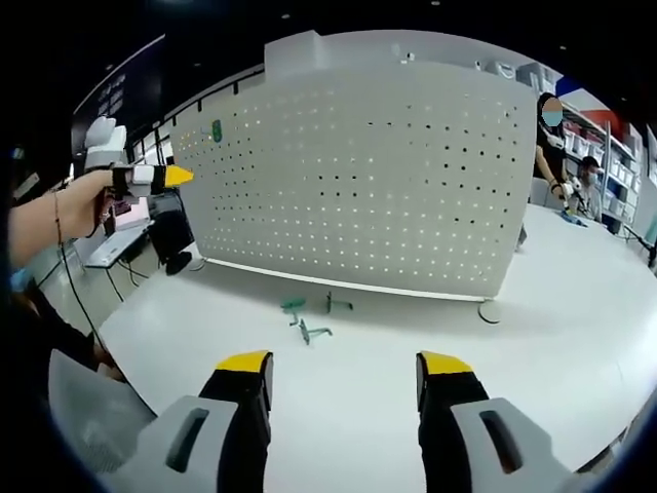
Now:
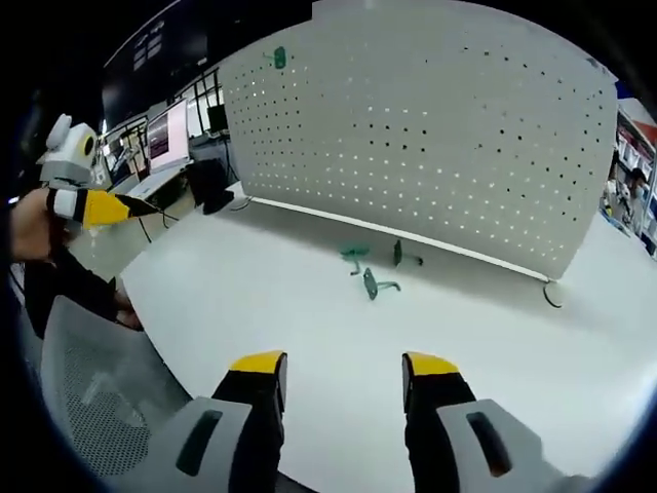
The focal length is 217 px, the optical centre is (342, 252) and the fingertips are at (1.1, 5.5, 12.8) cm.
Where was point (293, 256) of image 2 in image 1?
[242, 312]
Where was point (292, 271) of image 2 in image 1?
[242, 326]
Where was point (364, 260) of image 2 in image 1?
[301, 311]
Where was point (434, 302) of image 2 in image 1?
[364, 341]
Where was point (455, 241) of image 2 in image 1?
[386, 283]
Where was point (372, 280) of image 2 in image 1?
[305, 330]
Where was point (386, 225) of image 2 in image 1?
[321, 276]
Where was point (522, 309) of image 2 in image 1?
[457, 332]
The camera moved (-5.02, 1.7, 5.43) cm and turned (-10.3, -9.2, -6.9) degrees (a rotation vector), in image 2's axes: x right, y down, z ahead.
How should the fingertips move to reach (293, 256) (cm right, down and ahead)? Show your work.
In image 1: (242, 312)
Lens distortion: too large to triangulate
Estimated depth ≈ 33.7 cm
Right of the camera ≈ -7.8 cm
Down from the camera ≈ 0.6 cm
Offset = (right, down, depth) - fingertips = (-7.8, 0.6, 33.7) - (1.1, 5.5, 12.8) = (-8.9, -4.9, 20.9) cm
Is that point where the fingertips would close? no
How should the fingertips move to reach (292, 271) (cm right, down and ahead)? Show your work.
In image 1: (242, 326)
Lens distortion: too large to triangulate
Estimated depth ≈ 31.1 cm
Right of the camera ≈ -7.3 cm
Down from the camera ≈ 2.8 cm
Offset = (right, down, depth) - fingertips = (-7.3, 2.8, 31.1) - (1.1, 5.5, 12.8) = (-8.4, -2.7, 18.3) cm
Is that point where the fingertips would close? no
